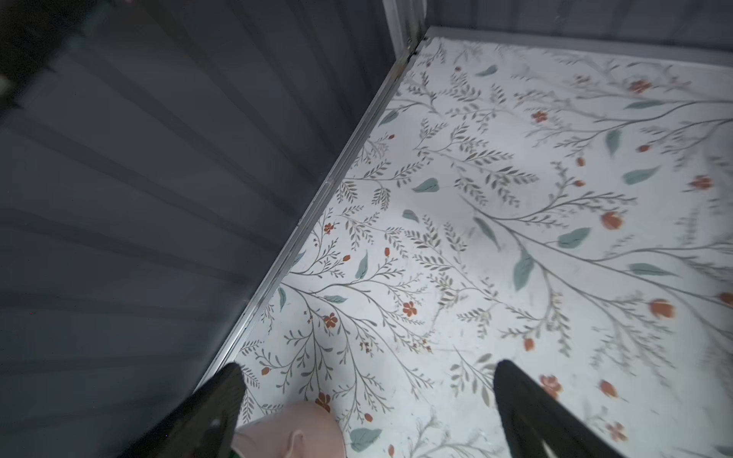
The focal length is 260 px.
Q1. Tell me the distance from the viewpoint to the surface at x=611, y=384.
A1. approx. 201 mm

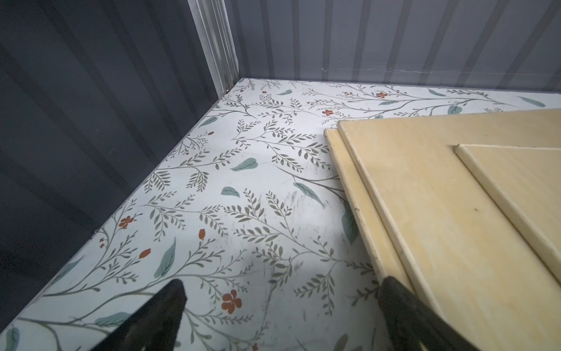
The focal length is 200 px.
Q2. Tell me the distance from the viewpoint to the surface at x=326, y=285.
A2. approx. 149 mm

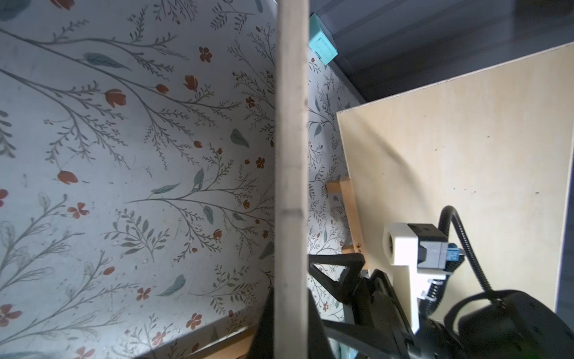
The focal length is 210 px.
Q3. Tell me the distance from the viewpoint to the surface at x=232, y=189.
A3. approx. 273 mm

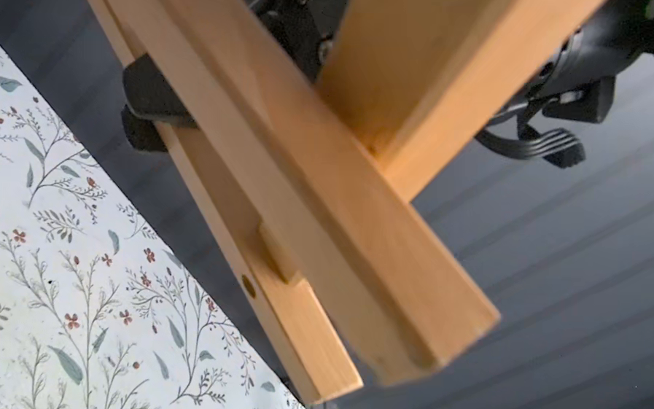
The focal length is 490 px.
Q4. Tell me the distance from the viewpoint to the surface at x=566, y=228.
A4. approx. 612 mm

